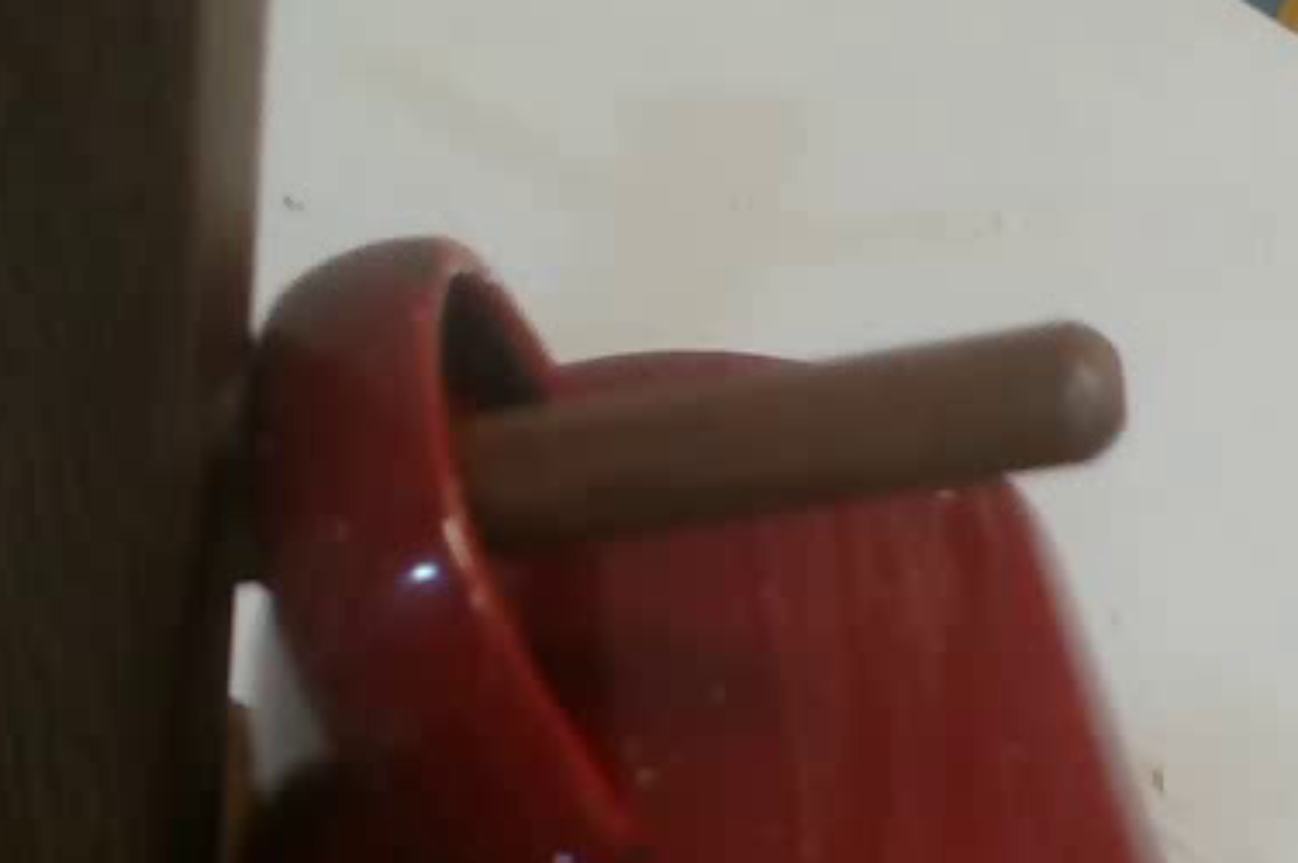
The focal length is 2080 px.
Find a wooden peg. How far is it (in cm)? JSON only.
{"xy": [802, 433], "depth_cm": 13.7}
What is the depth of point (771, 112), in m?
0.438
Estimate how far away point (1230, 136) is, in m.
0.479
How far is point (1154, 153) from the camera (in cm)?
46.7
